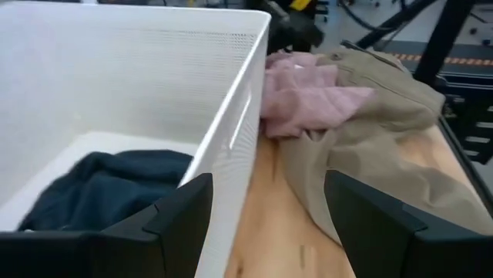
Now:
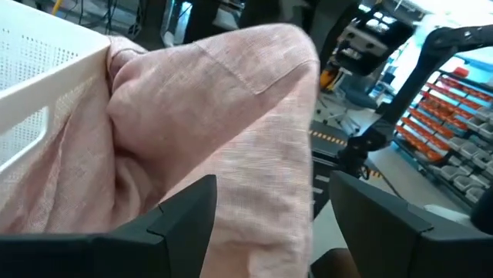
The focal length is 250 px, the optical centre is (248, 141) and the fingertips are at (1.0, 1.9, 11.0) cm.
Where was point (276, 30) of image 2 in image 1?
out of view
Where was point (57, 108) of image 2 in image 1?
[254, 86]
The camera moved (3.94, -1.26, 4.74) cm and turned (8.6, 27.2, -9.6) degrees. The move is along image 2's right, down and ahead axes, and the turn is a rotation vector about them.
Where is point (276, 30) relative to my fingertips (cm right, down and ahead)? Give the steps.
Match in image 1: out of view, so can't triangulate
Estimated depth ≈ 15.2 cm
Right of the camera = (x − centre x) × depth / focal length = (276 − 248) × 15.2 / 250 = 1.7 cm
Down from the camera = (y − centre y) × depth / focal length = (30 − 141) × 15.2 / 250 = -6.7 cm
Offset = (right, down, depth) − fingertips = (1.7, -6.7, 15.2) − (1.0, 1.9, 11.0) = (0.7, -8.6, 4.2) cm
Would the fingertips close on that exact spot? no
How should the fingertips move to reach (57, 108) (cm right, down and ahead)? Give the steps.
Match in image 1: (254, 86)
Lens distortion: small
With the camera's turn undone = (254, 86) rotated by (-8.6, -27.2, 9.6) degrees = (136, 113)
Disparity in x = 136 − 57 = 79 px
Pixels from centre = 136 − 248 = -112 px
Depth = (focal length × move right − pixels from centre × move ahead) / disparity = (250 × 3.94 − (-112) × 4.74) / 79 = (985 − (-530.88)) / 79 = 1515.88 / 79 = 19.2 cm
Right of the camera ≈ -14.9 cm
Down from the camera ≈ -2.6 cm
Offset = (right, down, depth) − fingertips = (-14.9, -2.6, 19.2) − (1.0, 1.9, 11.0) = (-15.9, -4.5, 8.2) cm
Would the fingertips close on that exact spot? no
